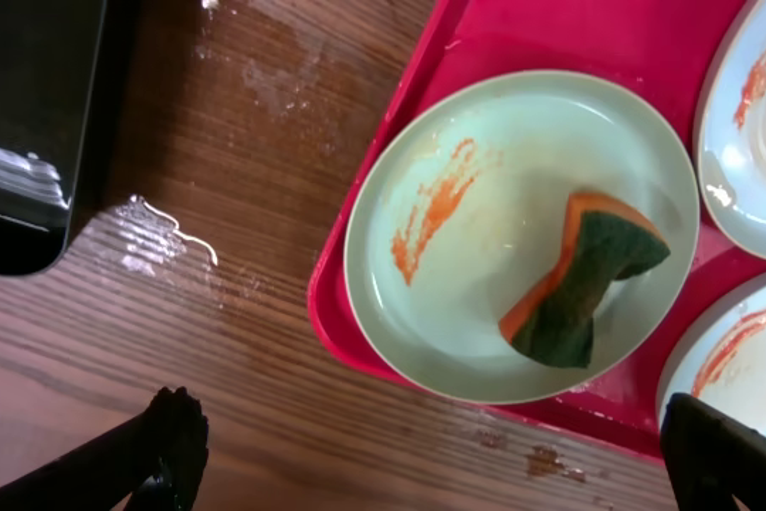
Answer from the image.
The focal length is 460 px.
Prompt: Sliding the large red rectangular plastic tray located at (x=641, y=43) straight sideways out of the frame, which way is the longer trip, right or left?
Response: left

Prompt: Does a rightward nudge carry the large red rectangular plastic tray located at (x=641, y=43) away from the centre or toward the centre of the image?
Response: away from the centre

